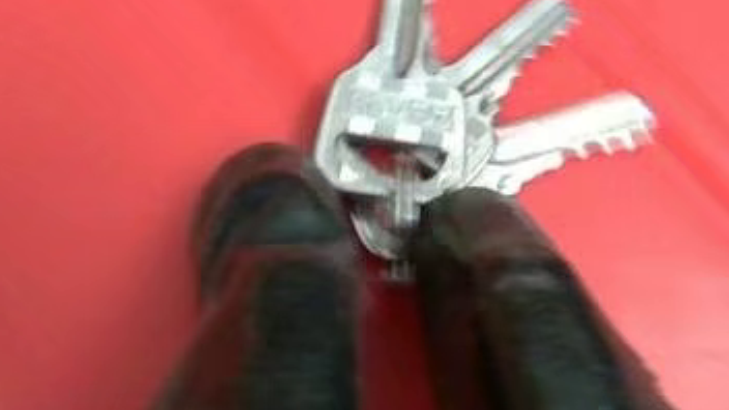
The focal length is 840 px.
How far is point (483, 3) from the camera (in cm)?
12.5
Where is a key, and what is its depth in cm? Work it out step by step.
Location: (603, 127)
Endpoints: (481, 170), (647, 107)
Span in the image = sqrt((647 - 481)^2 + (170 - 107)^2) = 178 px
Real span ≈ 2.6 cm
Distance from the camera = focal length * real span / span in the image = 840 * 2.6 / 178 = 12.3 cm
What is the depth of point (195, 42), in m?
0.112
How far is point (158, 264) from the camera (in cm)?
11.0
